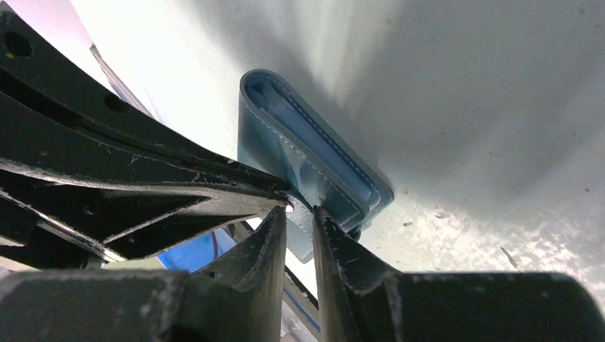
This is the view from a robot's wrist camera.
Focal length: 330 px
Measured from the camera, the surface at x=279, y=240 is 11 cm away.
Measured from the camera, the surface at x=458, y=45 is 7 cm away.
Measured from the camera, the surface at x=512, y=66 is 7 cm away.
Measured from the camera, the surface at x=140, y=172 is 12 cm away.
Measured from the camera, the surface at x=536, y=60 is 6 cm away.
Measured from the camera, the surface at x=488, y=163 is 8 cm away.
